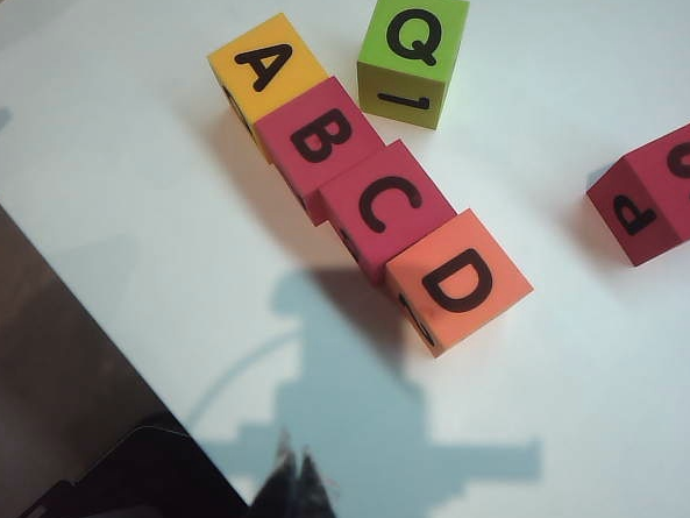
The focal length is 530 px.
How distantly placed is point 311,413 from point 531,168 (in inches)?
7.49

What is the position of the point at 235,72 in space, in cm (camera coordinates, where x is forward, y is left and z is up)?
(28.6, 5.9, 10.0)

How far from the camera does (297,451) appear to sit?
284mm

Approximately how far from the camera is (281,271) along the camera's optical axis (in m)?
0.31

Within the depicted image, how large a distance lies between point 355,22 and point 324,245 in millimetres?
151

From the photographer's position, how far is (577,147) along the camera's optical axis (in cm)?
31.5

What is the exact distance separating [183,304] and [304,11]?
0.21 m

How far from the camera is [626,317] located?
28.9cm

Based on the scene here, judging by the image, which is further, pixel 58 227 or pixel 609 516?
pixel 58 227

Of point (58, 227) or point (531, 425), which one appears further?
point (58, 227)

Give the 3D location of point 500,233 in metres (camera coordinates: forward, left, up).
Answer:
(0.305, -0.090, 0.015)

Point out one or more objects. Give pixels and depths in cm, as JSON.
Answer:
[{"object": "yellow-orange block", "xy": [267, 69], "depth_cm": 28.5}, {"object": "orange block", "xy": [459, 277], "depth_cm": 24.9}, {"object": "spare pink-red block", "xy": [656, 189], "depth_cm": 25.4}, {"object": "lime green block", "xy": [414, 51], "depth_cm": 28.2}, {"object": "white tabletop", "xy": [620, 380], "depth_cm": 28.1}]

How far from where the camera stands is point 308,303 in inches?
11.93

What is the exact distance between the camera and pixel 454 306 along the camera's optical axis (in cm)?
24.6

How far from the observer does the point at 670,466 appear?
0.27 m

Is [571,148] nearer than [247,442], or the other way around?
[247,442]

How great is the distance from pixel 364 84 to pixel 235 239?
117 mm

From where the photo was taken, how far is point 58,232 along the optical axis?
32.6 cm
